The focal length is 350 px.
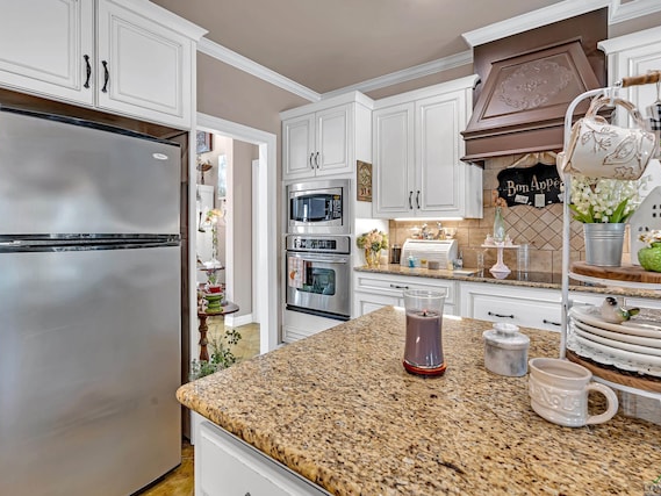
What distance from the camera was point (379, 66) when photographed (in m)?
3.18

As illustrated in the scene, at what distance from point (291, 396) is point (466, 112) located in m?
2.66

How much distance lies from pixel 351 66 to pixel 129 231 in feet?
8.06

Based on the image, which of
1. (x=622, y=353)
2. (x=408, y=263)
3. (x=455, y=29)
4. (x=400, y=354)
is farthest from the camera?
(x=408, y=263)

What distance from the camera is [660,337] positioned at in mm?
670

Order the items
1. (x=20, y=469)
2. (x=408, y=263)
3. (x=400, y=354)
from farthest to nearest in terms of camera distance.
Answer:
1. (x=408, y=263)
2. (x=20, y=469)
3. (x=400, y=354)

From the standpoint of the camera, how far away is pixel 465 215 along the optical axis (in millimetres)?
2823

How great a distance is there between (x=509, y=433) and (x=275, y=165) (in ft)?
10.4

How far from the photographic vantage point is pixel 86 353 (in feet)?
5.01

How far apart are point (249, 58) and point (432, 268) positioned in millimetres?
2404

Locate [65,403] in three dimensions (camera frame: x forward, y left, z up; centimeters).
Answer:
(147, 113, -66)

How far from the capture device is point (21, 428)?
136 cm

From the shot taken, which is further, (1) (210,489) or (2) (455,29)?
(2) (455,29)

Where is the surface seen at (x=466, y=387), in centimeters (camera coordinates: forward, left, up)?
(86, -33, -34)

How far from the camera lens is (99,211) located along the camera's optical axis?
1.57 meters

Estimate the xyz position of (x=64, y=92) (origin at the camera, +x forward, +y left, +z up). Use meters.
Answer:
(1.64, 1.27, 0.74)

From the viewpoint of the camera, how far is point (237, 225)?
15.7 feet

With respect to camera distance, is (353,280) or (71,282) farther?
(353,280)

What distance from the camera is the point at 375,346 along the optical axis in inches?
44.8

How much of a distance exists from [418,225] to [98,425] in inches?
111

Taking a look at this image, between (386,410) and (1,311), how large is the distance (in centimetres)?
149

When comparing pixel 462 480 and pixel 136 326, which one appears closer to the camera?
pixel 462 480

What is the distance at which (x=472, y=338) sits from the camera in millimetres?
1234
